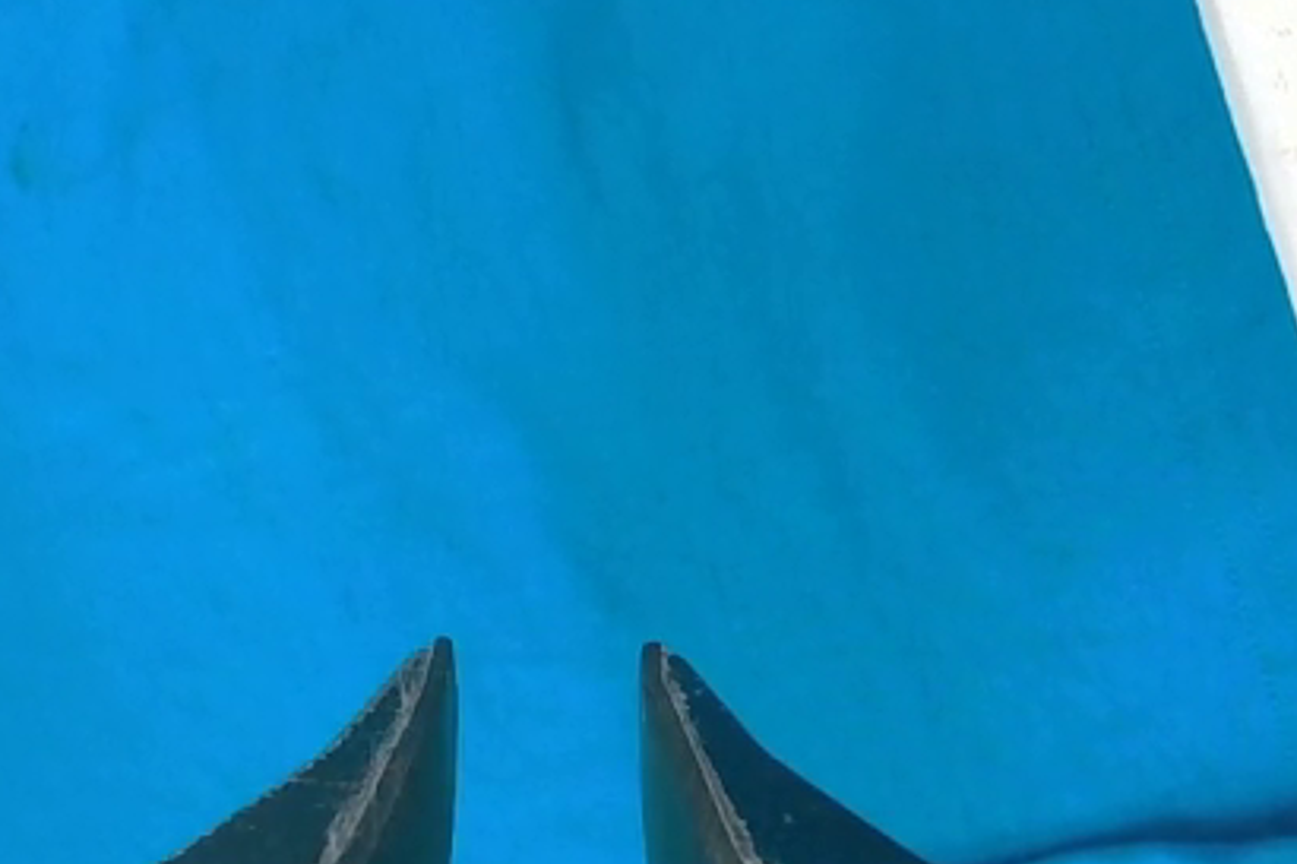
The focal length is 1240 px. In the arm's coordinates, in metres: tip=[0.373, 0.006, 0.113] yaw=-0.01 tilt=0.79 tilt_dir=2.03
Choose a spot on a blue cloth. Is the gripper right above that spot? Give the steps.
Blue cloth: pixel (548, 207)
Where the gripper would land: (758, 537)
Error right in the picture ≈ -0.044 m
Error up in the picture ≈ 0.063 m
Picture right, in the arm's axes = (cos(yaw), sin(yaw)) = (cos(-0.01), sin(-0.01)) = (1.000, -0.010)
Picture up, in the arm's axes = (-sin(yaw), cos(yaw)) = (0.010, 1.000)
Move = error right · picture right + error up · picture up = -0.044 · (1.000, -0.010) + 0.063 · (0.010, 1.000) = (-0.043, 0.063) m
Target = tip + move = (0.373, 0.006) + (-0.043, 0.063) = (0.330, 0.069) m
Distance to move = √((-0.043)² + 0.063²) = 0.076 m
Lined up (within 0.02 m)? 0.076 ≥ 0.02, so no
